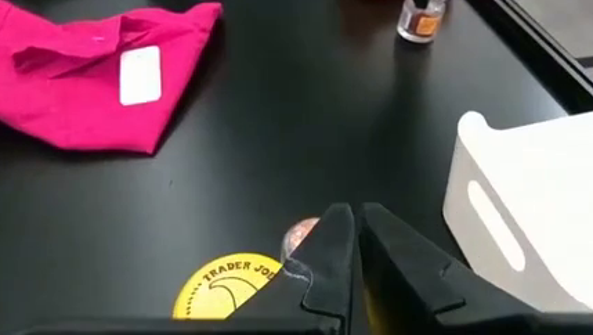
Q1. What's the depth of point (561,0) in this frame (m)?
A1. It's about 2.174 m away.

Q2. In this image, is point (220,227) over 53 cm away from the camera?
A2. No

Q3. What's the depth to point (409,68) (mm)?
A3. I'd say 441 mm.

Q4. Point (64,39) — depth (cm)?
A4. The depth is 38.0 cm.

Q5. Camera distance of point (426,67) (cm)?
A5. It's roughly 44.3 cm from the lens.

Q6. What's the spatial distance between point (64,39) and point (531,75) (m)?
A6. 0.433 m or so.

